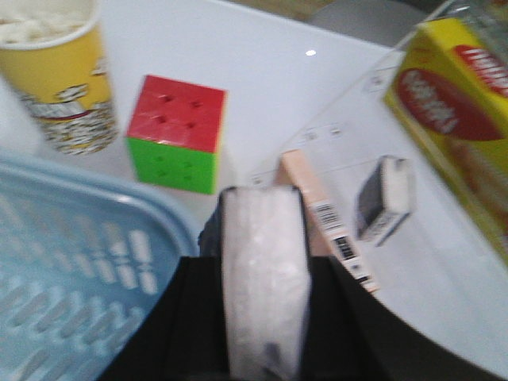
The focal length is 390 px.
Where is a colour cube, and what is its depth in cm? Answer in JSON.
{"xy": [173, 134], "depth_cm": 38.0}
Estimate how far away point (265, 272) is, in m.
0.090
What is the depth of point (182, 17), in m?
0.605
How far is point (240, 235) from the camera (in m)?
0.094
